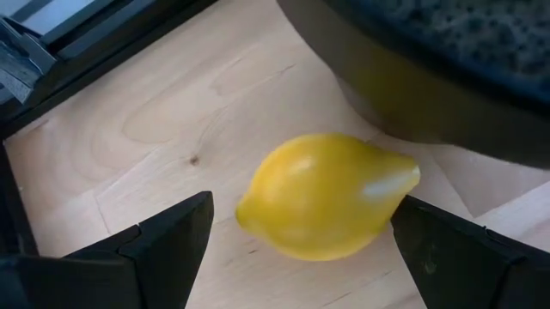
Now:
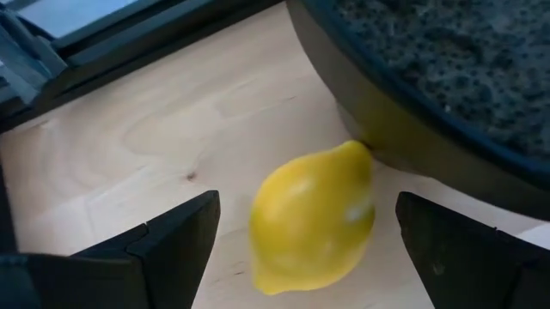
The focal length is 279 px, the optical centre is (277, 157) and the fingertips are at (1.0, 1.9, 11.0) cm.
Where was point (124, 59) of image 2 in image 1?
[114, 47]
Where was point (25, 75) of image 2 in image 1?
[17, 74]
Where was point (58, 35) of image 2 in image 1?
[44, 32]
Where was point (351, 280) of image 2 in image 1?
[365, 254]
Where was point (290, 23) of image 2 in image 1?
out of view
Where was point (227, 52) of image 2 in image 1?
[218, 28]
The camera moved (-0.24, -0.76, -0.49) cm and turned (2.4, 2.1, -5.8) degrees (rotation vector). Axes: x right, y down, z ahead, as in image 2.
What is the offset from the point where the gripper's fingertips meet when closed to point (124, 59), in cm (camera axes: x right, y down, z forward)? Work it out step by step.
Same point in image 1: (114, 47)
Lens distortion: small
Corrected for the turn = (114, 47) rotated by (-2.4, -2.1, 5.8) degrees = (114, 42)
Parallax in y = 42 − 59 = -17 px
Pixels from centre = 42 − 157 = -115 px
Depth = (focal length × move down − pixels from centre × move ahead) ÷ parallax = (279 × (-0.76) − (-115) × (-0.49)) ÷ (-17) = (-212.04 − 56.35) ÷ (-17) = -268.39 ÷ (-17) = 15.8 cm
Right of the camera = (x − centre x) × depth ÷ focal length = (124 − 277) × 15.8 ÷ 279 = -8.7 cm
Down from the camera = (y − centre y) × depth ÷ focal length = (59 − 157) × 15.8 ÷ 279 = -5.5 cm
Offset = (right, down, depth) − fingertips = (-8.7, -5.5, 15.8) − (1.0, 1.9, 11.0) = (-9.7, -7.4, 4.8) cm
Between the fingers? no
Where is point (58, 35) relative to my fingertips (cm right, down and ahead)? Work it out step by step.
Same point in image 1: (44, 32)
Lens distortion: small
Corrected for the turn = (44, 32) rotated by (-2.4, -2.1, 5.8) degrees = (45, 19)
Parallax in y = 19 − 35 = -16 px
Pixels from centre = 19 − 157 = -138 px
Depth = (focal length × move down − pixels from centre × move ahead) ÷ parallax = (279 × (-0.76) − (-138) × (-0.49)) ÷ (-16) = (-212.04 − 67.62) ÷ (-16) = -279.66 ÷ (-16) = 17.5 cm
Right of the camera ≈ -13.9 cm
Down from the camera ≈ -7.8 cm
Offset = (right, down, depth) − fingertips = (-13.9, -7.8, 17.5) − (1.0, 1.9, 11.0) = (-14.9, -9.7, 6.5) cm
Between the fingers? no
